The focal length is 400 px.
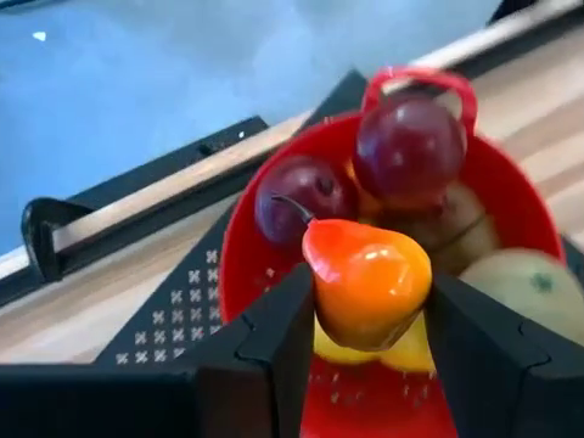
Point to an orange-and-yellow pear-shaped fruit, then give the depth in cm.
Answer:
(365, 282), 9.1 cm

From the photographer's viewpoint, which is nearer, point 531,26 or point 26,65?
point 531,26

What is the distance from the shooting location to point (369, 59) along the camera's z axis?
1.29m

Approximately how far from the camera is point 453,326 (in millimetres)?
78

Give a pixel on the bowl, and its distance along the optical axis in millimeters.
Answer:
[512,194], 178 millimeters

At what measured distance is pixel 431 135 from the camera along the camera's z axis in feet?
0.47

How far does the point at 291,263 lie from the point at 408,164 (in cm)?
7.4

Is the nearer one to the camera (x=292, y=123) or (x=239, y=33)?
(x=292, y=123)

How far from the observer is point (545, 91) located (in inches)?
14.70

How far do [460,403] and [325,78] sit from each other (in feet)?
4.34

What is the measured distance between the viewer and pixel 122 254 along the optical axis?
0.40 meters

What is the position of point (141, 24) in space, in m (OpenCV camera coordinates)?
(-0.503, -0.658, 1.389)

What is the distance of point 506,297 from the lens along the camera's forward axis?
127mm

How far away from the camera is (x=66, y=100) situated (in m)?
1.38

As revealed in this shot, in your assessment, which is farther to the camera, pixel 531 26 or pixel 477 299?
pixel 531 26

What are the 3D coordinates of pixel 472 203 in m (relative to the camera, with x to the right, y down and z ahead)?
(0.084, -0.007, 0.174)

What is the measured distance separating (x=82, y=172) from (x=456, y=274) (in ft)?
4.58

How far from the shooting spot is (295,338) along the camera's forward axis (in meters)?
0.08

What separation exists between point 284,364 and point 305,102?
1.29 m
